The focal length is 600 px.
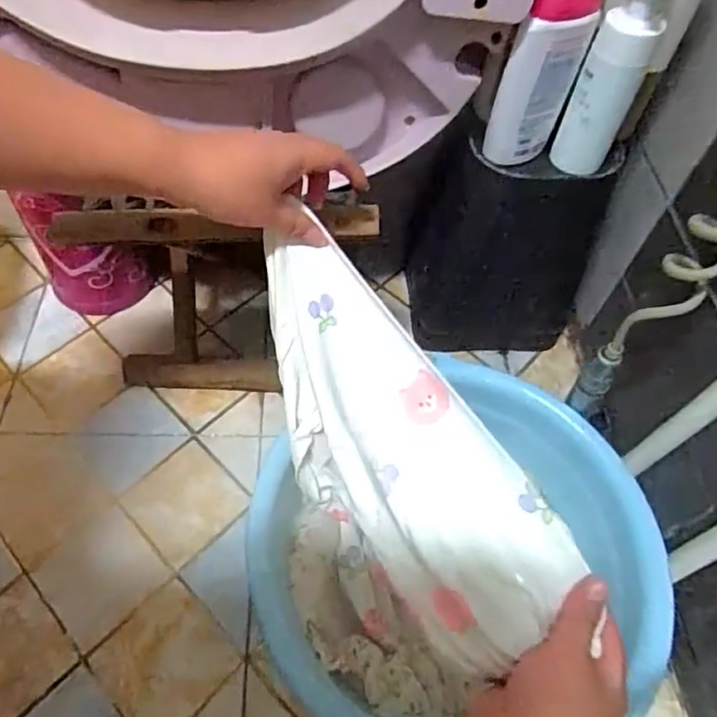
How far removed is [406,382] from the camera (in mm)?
429

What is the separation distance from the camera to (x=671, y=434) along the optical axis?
536 millimetres

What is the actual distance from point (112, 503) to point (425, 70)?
0.524 metres

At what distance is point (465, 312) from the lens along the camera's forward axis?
751 millimetres

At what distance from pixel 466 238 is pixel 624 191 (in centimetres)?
17.2

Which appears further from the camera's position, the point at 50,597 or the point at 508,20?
the point at 50,597

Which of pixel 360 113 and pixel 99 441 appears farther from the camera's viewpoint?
pixel 99 441

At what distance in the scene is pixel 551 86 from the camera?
1.644 feet

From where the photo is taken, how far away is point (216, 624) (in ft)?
1.883

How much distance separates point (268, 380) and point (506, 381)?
270mm

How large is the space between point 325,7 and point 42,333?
52.7cm

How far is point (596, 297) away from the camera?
0.690 metres

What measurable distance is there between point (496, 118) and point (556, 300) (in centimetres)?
26.2

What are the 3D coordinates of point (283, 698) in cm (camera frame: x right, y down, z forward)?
(-6.9, 30.3, 54.3)

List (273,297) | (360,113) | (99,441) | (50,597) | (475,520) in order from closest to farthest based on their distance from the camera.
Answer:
(475,520) < (273,297) < (360,113) < (50,597) < (99,441)

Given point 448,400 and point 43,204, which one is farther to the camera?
point 43,204

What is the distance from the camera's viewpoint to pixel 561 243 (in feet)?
2.217

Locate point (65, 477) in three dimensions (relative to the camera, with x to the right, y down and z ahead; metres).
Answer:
(-0.322, 0.131, 0.640)

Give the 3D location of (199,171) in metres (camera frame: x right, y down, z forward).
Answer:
(-0.097, -0.114, 0.353)

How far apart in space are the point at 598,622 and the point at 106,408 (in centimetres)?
54.5

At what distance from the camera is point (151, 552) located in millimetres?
603

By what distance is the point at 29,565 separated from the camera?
59.0 centimetres

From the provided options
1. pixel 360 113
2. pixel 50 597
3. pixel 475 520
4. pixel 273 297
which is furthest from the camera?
pixel 50 597
